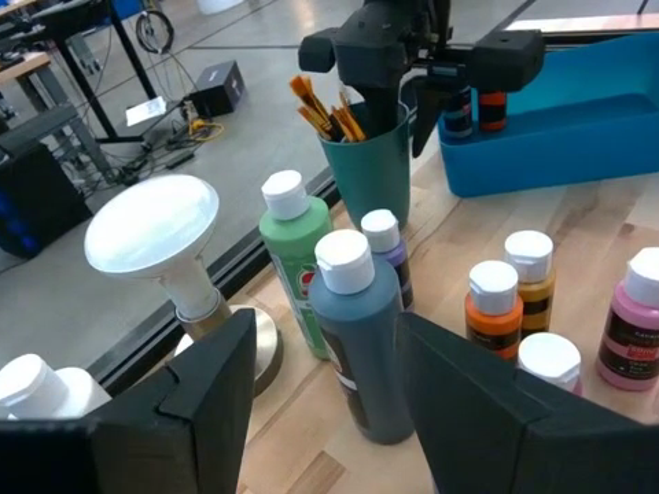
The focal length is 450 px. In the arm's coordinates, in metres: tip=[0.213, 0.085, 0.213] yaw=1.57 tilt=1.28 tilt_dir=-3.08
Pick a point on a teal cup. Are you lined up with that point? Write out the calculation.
Teal cup: pixel (368, 154)
Spot straight below the gripper: below the image
Gap right in the image ≈ 0.043 m
Gap up in the image ≈ 0.284 m
Image right, in the arm's axes = (cos(yaw), sin(yaw)) = (cos(1.57), sin(1.57)) = (0.001, 1.000)
Image up, in the arm's axes = (-sin(yaw), cos(yaw)) = (-1.000, 0.001)
Move = gap right × image right + gap up × image up = 0.043 × (0.001, 1.000) + 0.284 × (-1.000, 0.001) = (-0.284, 0.043) m
Target = tip + move = (0.213, 0.085) + (-0.284, 0.043) = (-0.071, 0.128) m
Length of the move = √((-0.284)² + 0.043²) = 0.287 m
Lined up (within 0.02 m)? 0.287 ≥ 0.02, so no
